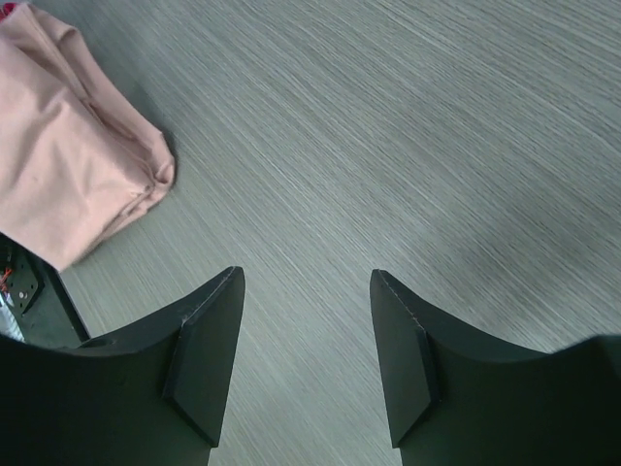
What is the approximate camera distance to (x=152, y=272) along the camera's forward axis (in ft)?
1.400

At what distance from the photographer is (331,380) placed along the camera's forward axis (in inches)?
12.53

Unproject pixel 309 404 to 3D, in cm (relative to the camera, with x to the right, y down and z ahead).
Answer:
(-0.3, 14.9, 32.7)

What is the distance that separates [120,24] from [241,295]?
479 millimetres

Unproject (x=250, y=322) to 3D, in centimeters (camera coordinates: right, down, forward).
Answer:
(-5.8, 8.5, 36.0)

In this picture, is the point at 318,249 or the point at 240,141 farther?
the point at 240,141

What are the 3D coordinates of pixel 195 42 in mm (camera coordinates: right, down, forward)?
(-126, -206, 408)

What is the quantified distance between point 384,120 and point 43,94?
1.103 ft

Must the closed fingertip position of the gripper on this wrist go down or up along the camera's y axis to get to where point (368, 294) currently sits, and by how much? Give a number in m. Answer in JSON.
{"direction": "down", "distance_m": 0.032}

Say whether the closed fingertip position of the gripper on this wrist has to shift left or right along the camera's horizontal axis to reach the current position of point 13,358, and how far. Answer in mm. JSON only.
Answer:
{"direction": "left", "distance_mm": 29}

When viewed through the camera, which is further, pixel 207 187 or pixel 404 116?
pixel 207 187

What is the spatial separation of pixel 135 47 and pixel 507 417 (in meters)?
0.532

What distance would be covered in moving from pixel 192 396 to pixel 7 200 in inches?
18.09

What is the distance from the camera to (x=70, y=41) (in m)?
0.400

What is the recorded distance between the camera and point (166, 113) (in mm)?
425

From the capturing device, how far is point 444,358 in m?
0.068

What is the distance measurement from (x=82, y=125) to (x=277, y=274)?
0.827ft

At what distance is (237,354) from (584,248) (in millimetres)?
297

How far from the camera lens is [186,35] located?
41.4 cm

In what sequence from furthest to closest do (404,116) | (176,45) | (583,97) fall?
(176,45), (404,116), (583,97)

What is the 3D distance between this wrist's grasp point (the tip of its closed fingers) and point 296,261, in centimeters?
18.9

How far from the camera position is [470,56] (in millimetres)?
275

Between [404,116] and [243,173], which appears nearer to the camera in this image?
[404,116]

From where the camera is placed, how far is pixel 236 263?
371mm

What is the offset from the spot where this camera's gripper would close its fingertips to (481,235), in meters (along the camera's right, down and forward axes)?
(0.123, -0.016, 0.118)

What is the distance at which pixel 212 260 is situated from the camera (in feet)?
1.262

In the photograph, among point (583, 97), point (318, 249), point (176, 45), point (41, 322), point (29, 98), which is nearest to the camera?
point (583, 97)
